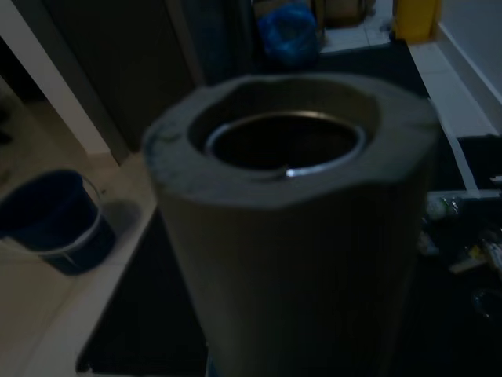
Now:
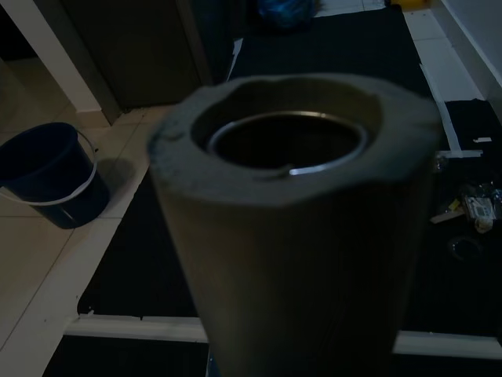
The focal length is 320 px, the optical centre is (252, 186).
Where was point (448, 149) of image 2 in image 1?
[463, 189]
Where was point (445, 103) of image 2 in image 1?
[458, 139]
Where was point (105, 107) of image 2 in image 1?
[113, 148]
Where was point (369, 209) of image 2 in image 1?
on the gripper
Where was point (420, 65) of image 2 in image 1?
[429, 99]
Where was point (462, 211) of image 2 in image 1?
[484, 259]
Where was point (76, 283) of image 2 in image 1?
[76, 337]
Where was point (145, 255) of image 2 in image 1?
[148, 306]
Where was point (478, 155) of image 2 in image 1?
[497, 195]
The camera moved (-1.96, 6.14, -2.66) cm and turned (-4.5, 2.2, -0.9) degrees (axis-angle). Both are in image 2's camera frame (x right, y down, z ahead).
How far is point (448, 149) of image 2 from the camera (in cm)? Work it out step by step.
Same point in image 1: (463, 189)
Lens distortion: small
Without the rotation = (463, 189) rotated by (4.5, -2.2, 0.9) degrees = (446, 167)
Shift in y = 167 - 149 = 18 px
Pixels from centre = 167 - 186 = -19 px
Depth = (focal length × move down - pixels from centre × move ahead) / shift = (320 × 6.14 - (-19) × (-2.66)) / 18 = (1964.8 - 50.54) / 18 = 1914.26 / 18 = 106.3 cm
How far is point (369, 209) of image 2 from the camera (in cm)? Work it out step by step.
Same point in image 1: it moves with the camera, so can't triangulate
Depth ≈ 6.2 cm
